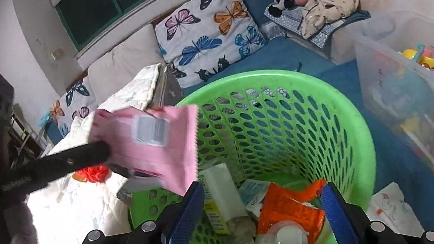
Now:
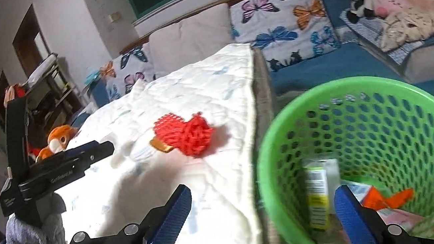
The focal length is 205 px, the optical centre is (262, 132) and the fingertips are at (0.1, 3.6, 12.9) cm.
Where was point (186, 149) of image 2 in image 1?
[88, 177]
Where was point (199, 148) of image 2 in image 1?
[96, 175]
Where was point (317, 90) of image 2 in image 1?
[196, 93]
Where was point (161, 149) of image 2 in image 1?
[81, 180]
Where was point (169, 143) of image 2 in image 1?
[81, 174]
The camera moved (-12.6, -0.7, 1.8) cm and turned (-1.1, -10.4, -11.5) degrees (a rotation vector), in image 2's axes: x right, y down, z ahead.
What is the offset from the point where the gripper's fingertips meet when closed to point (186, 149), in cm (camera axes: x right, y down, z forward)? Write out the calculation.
In image 1: (88, 177)
Lens distortion: too large to triangulate
Depth ≈ 24.5 cm
Right of the camera ≈ -9.6 cm
Down from the camera ≈ 2.1 cm
Offset = (right, down, depth) - fingertips = (-9.6, 2.1, 24.5) - (0.1, 3.6, 12.9) = (-9.7, -1.5, 11.6) cm
Is that point where the fingertips would close? no
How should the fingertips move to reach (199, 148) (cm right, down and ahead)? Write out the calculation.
In image 1: (96, 175)
Lens distortion: too large to triangulate
Depth ≈ 24.2 cm
Right of the camera ≈ -7.8 cm
Down from the camera ≈ 2.1 cm
Offset = (right, down, depth) - fingertips = (-7.8, 2.1, 24.2) - (0.1, 3.6, 12.9) = (-7.9, -1.5, 11.3) cm
Is that point where the fingertips would close? no
